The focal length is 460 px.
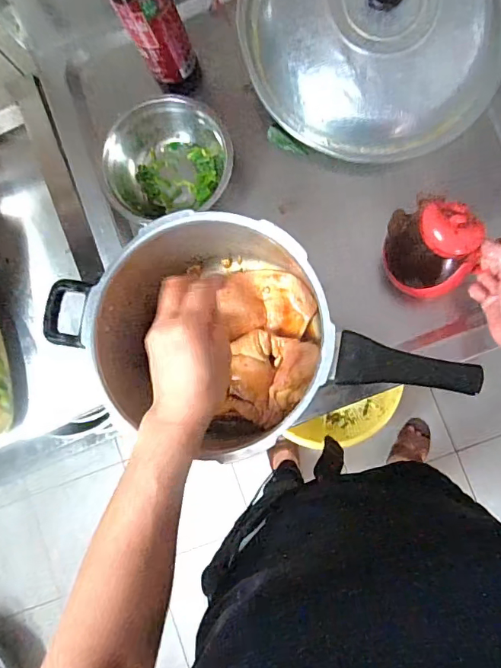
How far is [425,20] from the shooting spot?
1.767 feet

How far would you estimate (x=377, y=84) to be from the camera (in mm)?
553

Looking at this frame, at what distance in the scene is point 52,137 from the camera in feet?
2.364

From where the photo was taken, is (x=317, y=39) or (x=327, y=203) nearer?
(x=317, y=39)

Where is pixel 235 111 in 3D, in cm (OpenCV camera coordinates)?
(-1.5, -30.5, 65.8)

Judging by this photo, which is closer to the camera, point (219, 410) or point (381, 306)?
point (219, 410)

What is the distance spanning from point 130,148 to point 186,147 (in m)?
0.072

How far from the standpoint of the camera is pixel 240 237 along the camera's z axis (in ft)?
1.937

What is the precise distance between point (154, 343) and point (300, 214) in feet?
1.183

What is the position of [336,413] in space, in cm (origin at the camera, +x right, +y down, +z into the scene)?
(20.5, 18.6, 106.4)

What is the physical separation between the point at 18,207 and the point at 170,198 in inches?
16.45

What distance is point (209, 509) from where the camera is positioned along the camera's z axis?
137.5 centimetres

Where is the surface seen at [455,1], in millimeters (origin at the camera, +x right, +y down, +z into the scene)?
(248, -398, 544)

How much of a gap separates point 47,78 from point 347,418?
0.823m

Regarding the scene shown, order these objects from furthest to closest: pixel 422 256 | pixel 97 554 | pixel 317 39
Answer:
1. pixel 317 39
2. pixel 422 256
3. pixel 97 554

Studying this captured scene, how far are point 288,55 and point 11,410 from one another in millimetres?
668

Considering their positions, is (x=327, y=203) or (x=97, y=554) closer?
(x=97, y=554)

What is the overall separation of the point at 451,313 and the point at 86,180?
0.530m

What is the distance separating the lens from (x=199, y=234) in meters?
0.582

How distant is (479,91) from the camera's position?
1.879 ft

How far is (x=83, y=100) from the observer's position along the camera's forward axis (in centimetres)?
68.6

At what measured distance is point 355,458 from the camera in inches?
51.03

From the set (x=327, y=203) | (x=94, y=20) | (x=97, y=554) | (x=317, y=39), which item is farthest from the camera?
(x=94, y=20)
